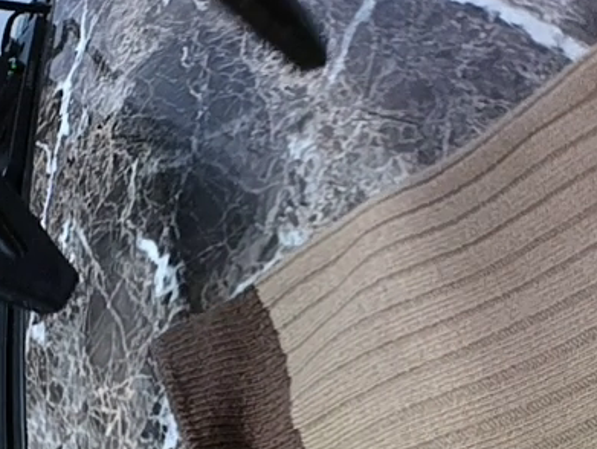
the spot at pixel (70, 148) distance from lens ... 225 mm
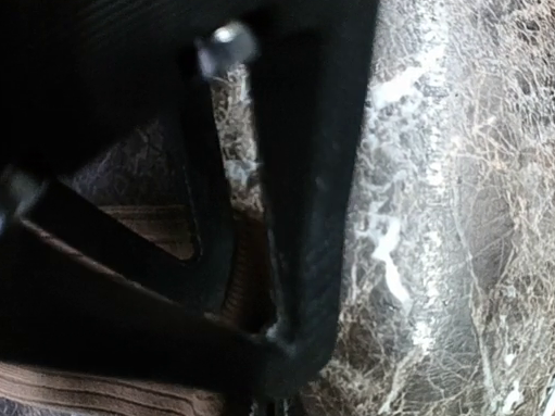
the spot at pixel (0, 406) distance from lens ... 114 mm
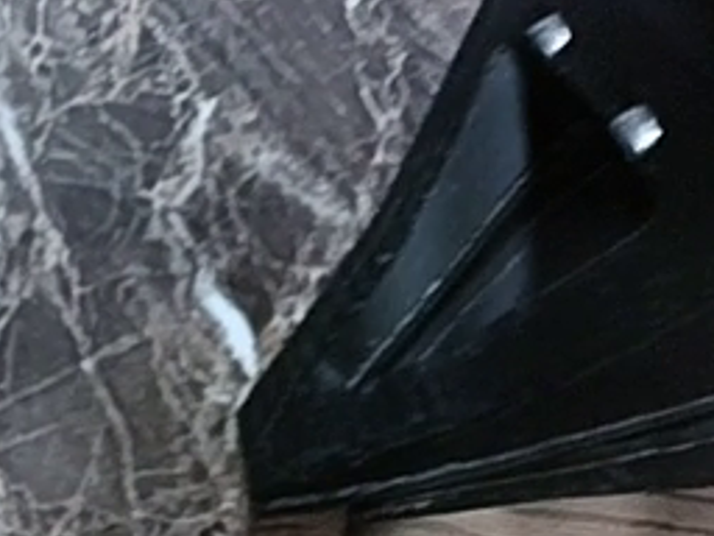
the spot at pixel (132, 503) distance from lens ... 125 mm
